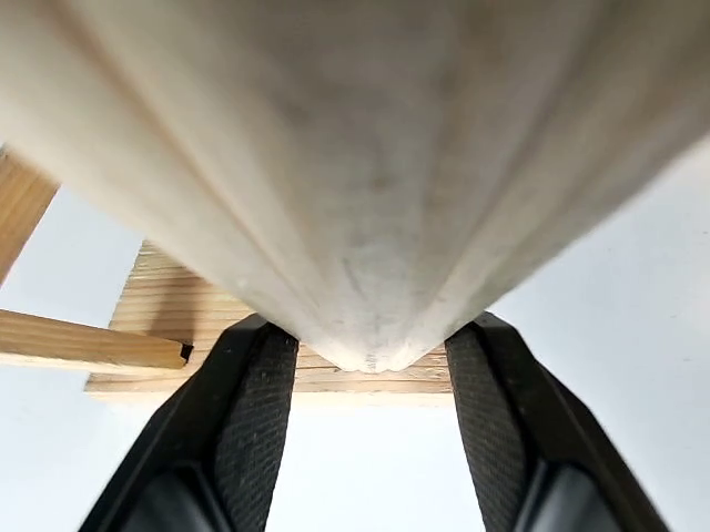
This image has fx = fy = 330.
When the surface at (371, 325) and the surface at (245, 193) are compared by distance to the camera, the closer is the surface at (245, 193).
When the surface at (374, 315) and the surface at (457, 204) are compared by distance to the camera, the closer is the surface at (457, 204).
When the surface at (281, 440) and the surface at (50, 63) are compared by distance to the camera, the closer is the surface at (50, 63).
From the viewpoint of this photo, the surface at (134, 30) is 2.9 cm away.
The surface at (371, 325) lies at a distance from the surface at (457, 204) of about 3.4 cm.
